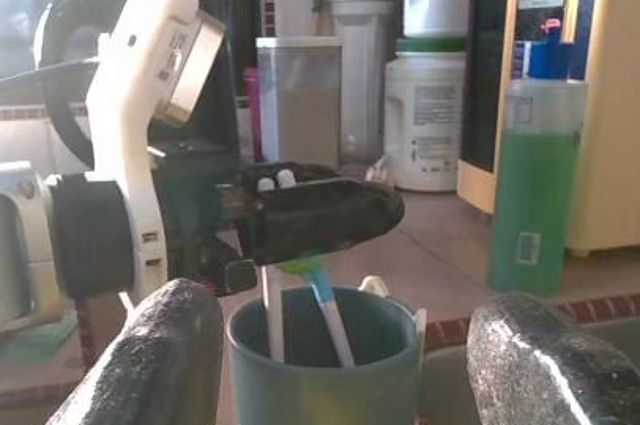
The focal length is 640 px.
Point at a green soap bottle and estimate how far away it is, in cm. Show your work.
Location: (546, 104)
Endpoints: (501, 158), (574, 168)
Span in pixels = √((574 - 501)² + (168 - 158)²) = 74 px
True span ≈ 5.5 cm
Depth = focal length · true span / span in pixels = 640 · 5.5 / 74 = 47.6 cm
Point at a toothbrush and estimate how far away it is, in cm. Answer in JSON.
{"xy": [271, 304], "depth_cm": 28.6}
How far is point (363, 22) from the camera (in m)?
0.97
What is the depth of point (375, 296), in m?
0.29
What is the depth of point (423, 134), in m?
0.81
